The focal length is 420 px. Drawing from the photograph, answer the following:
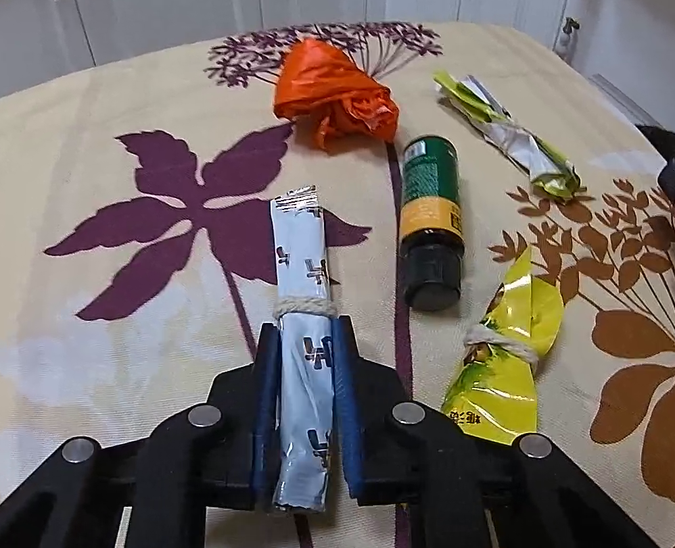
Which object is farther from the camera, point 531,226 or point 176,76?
point 176,76

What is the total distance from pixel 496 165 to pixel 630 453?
0.14 meters

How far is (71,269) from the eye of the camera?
5.68 inches

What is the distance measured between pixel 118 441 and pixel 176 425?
5.9 cm

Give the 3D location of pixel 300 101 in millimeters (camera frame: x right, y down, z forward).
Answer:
(-15, -74, 168)

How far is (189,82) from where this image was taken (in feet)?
0.74

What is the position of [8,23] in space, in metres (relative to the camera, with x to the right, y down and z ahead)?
(-0.737, -0.549, 0.579)

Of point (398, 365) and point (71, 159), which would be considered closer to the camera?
point (398, 365)

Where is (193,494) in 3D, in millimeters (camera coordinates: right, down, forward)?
(-22, 36, 57)

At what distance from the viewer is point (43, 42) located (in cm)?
66.5

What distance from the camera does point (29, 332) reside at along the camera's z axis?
0.415ft

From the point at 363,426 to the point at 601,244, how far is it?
141mm

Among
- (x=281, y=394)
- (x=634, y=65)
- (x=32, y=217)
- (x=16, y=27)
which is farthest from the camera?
(x=16, y=27)

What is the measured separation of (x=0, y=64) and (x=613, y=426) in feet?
3.82

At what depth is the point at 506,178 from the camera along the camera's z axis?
0.18m

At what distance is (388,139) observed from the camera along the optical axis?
0.18 m

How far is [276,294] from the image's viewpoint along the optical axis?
0.466 feet

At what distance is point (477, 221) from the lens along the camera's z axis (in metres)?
0.16

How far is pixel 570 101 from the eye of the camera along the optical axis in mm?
221

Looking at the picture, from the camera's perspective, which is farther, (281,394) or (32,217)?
(32,217)

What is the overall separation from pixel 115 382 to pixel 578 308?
16.7 centimetres

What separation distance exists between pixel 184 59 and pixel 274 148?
12.7 centimetres

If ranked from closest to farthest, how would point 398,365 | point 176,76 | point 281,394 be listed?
point 281,394 < point 398,365 < point 176,76
